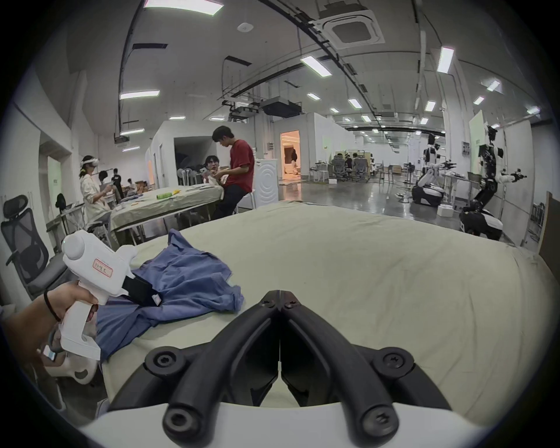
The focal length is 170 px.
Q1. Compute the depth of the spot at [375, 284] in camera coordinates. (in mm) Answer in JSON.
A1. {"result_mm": 315}

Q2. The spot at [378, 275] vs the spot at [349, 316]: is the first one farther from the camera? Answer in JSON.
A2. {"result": true}

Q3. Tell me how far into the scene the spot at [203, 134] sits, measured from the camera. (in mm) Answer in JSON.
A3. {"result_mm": 5756}

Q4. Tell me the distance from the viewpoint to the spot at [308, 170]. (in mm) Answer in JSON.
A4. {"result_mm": 7002}

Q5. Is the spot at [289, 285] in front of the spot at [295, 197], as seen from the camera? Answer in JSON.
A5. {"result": true}

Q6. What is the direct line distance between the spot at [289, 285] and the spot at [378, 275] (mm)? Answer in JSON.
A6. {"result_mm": 216}

